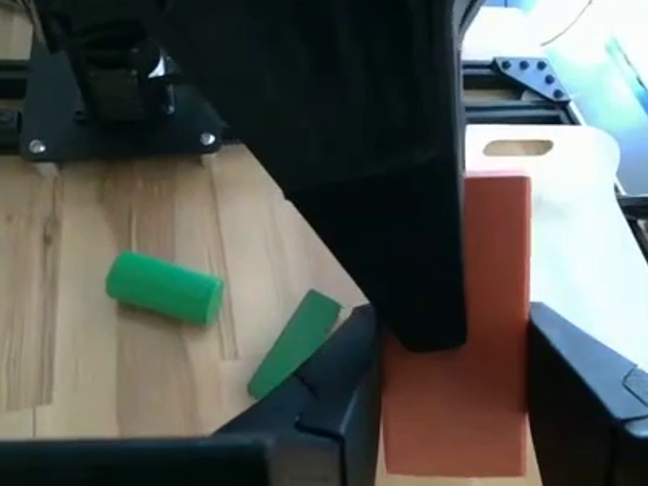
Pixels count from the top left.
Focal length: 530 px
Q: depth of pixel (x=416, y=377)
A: Its depth is about 100 mm.
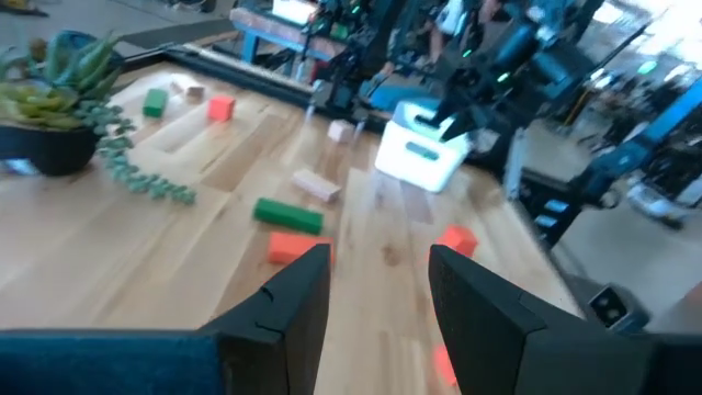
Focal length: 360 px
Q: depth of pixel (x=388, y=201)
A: Its depth is about 515 mm.
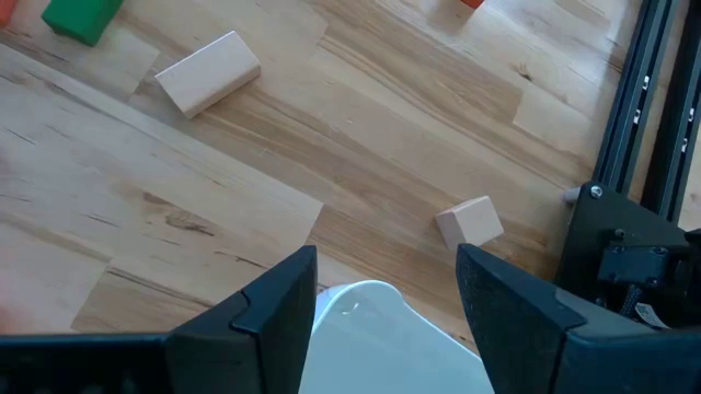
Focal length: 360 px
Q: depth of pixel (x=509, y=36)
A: Its depth is about 319 mm.
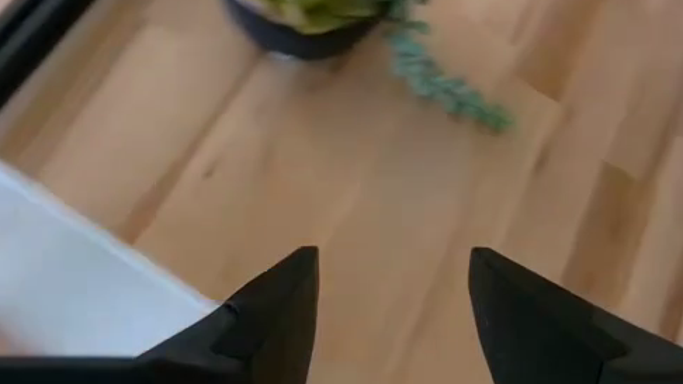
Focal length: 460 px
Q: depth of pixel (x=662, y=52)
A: Its depth is about 322 mm.
